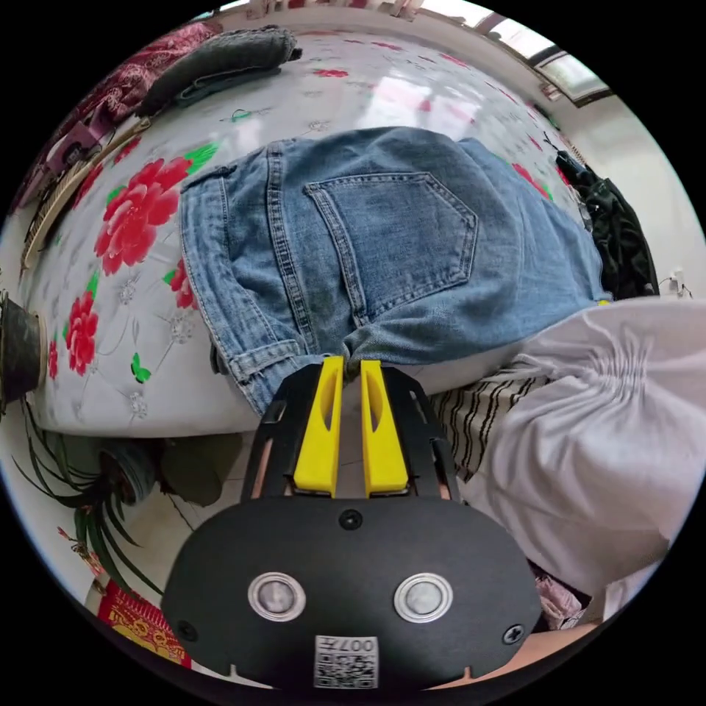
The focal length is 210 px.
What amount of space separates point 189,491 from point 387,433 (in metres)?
0.87

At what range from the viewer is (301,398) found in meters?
0.09

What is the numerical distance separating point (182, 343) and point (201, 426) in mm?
88

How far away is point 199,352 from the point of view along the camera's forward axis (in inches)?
6.37

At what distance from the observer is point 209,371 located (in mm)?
165

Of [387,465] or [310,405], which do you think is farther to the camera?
[310,405]

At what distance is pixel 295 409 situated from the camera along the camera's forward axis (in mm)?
85

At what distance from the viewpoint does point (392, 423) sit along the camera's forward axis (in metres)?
0.08

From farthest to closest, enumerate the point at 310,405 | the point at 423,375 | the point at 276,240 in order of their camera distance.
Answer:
the point at 423,375 → the point at 276,240 → the point at 310,405

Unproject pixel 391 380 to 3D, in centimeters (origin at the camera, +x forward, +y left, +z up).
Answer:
(10.4, -1.9, -1.1)

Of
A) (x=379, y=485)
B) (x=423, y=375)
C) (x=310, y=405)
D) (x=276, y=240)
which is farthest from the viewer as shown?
(x=423, y=375)

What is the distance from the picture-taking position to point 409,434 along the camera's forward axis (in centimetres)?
7.6

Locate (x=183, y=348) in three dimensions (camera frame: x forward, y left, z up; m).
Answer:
(0.158, 0.164, 0.009)

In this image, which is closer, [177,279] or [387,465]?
[387,465]

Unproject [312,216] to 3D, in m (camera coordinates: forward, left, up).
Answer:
(0.154, 0.037, 0.124)

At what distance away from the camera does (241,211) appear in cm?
14.3

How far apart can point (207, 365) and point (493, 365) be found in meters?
0.33

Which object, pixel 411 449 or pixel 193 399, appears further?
pixel 193 399

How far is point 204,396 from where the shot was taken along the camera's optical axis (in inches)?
6.54

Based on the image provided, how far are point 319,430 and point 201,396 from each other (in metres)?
0.16

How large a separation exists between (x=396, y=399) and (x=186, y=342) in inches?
7.65

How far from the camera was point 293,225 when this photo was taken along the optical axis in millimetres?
150
